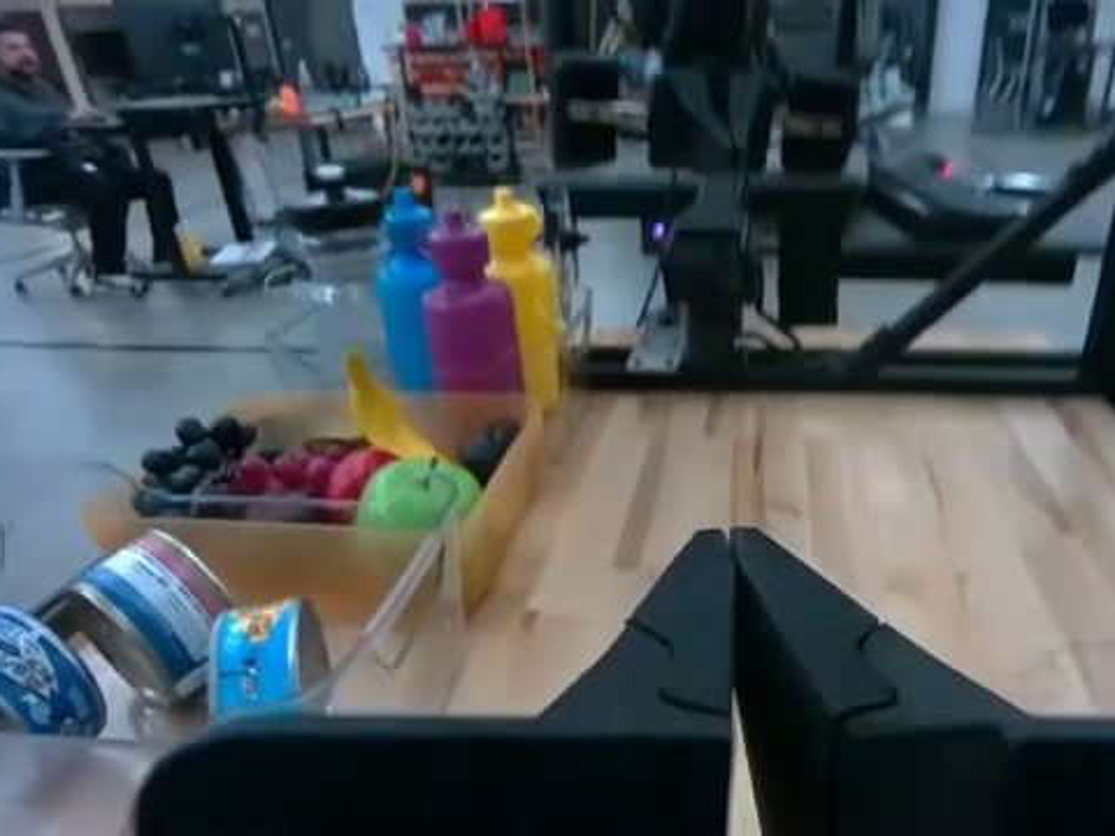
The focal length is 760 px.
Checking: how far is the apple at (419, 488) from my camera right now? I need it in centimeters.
45
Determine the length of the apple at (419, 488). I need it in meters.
0.07
